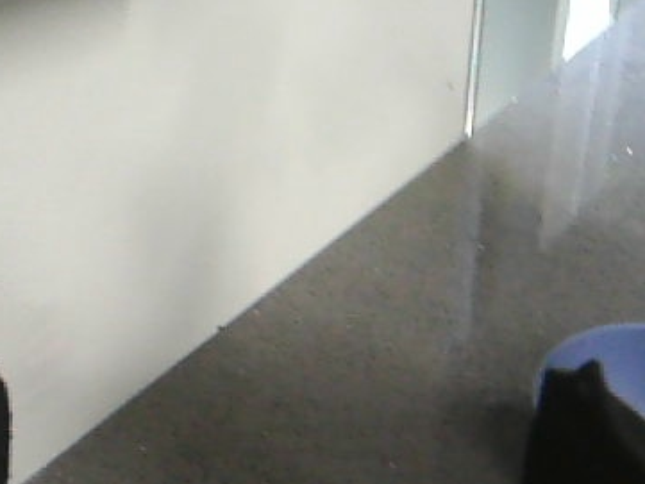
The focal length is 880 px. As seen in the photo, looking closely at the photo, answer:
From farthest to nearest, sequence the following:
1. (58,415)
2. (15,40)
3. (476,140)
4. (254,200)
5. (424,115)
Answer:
(476,140) → (424,115) → (254,200) → (58,415) → (15,40)

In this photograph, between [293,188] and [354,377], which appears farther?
[293,188]

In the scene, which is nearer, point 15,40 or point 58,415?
point 15,40

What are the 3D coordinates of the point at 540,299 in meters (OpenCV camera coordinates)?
(0.155, 0.040, 0.643)

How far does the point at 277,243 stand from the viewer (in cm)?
62.9

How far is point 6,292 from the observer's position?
430 mm

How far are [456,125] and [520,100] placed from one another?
0.127m

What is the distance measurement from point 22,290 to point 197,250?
136mm

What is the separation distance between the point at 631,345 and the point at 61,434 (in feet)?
1.057

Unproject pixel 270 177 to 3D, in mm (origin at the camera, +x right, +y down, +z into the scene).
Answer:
(-35, -43, 593)

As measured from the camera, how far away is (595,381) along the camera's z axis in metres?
0.098

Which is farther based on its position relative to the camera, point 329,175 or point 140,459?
point 329,175

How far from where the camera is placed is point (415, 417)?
54.4 cm

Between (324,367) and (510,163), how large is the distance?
321 mm

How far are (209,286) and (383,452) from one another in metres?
0.153

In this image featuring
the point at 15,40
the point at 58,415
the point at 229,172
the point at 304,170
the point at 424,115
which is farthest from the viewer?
the point at 424,115

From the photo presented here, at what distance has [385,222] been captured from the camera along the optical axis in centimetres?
72.0

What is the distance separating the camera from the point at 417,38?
2.289 feet

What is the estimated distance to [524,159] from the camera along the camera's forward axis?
81.1 cm

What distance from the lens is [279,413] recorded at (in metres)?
0.542

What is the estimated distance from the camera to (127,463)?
0.506 meters

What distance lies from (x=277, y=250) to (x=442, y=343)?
13.1 centimetres

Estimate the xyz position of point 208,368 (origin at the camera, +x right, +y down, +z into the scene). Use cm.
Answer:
(-7.4, 8.1, 57.2)
